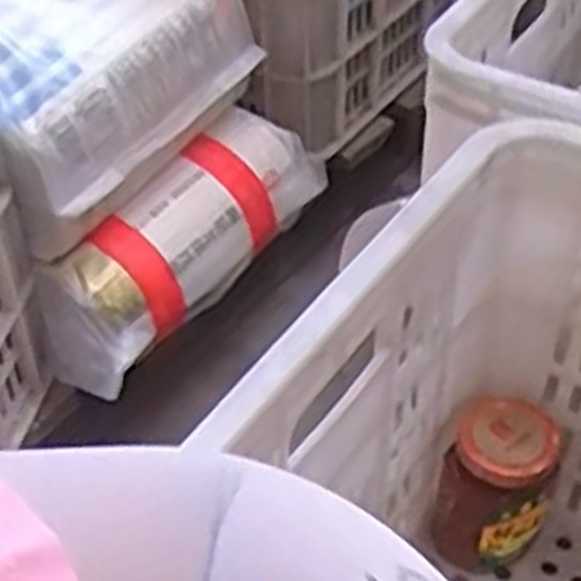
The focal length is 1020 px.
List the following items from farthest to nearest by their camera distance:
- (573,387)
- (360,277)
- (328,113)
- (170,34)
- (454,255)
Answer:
1. (328,113)
2. (170,34)
3. (573,387)
4. (454,255)
5. (360,277)

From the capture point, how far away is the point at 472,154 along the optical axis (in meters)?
0.53

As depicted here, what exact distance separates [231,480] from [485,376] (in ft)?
1.45

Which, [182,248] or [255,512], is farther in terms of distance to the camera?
[182,248]

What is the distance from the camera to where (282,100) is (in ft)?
3.22

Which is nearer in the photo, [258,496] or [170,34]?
[258,496]

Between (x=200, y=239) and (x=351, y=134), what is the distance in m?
0.30

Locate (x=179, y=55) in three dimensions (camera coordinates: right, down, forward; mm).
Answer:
(-86, -180, 798)

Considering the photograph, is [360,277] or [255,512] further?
[360,277]

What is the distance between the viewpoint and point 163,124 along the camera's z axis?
2.605 feet

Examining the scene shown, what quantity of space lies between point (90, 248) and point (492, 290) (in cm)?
31.5

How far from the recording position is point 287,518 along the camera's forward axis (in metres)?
0.23

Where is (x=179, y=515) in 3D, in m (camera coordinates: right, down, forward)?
(-0.025, 0.051, 0.230)

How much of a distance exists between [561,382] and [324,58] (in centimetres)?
44.8

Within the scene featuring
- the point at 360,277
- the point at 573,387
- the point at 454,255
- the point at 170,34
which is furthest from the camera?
the point at 170,34

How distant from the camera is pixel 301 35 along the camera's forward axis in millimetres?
935

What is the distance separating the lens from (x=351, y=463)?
0.54m

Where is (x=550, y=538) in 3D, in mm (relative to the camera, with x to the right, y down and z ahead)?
(177, 170, 705)

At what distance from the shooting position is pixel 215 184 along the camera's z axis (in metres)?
0.85

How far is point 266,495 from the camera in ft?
0.78

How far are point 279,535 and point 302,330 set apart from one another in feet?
0.72

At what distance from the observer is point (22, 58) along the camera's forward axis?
2.490 feet
